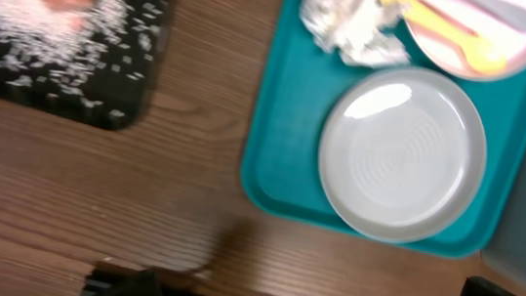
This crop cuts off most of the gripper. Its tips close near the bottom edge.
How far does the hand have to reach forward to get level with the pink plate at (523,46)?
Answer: 29.8 cm
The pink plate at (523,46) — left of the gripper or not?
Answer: nope
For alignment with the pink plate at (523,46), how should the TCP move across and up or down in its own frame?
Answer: right by 23.0 cm / up by 4.8 cm
